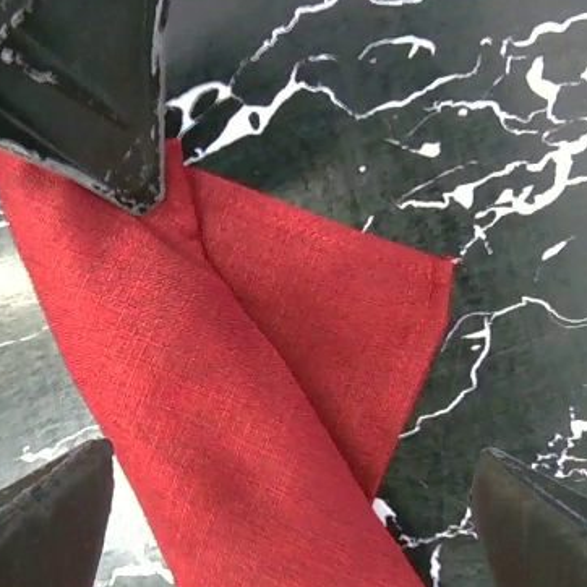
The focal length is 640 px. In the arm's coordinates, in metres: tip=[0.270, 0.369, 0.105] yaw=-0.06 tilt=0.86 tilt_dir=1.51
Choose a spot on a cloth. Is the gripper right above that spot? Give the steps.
Cloth: pixel (247, 339)
Spot straight below the gripper: (286, 437)
Offset right in the picture ≈ -0.013 m
Offset up in the picture ≈ 0.032 m
Picture right, in the arm's axes = (cos(yaw), sin(yaw)) = (cos(-0.06), sin(-0.06)) = (0.998, -0.060)
Picture up, in the arm's axes = (-sin(yaw), cos(yaw)) = (0.060, 0.998)
Move = offset right × picture right + offset up × picture up = -0.013 × (0.998, -0.060) + 0.032 × (0.060, 0.998) = (-0.011, 0.033) m
Target = tip + move = (0.270, 0.369) + (-0.011, 0.033) = (0.259, 0.402) m
Distance to move = √((-0.011)² + 0.033²) = 0.035 m
Lined up (within 0.02 m)? 0.035 ≥ 0.02, so no
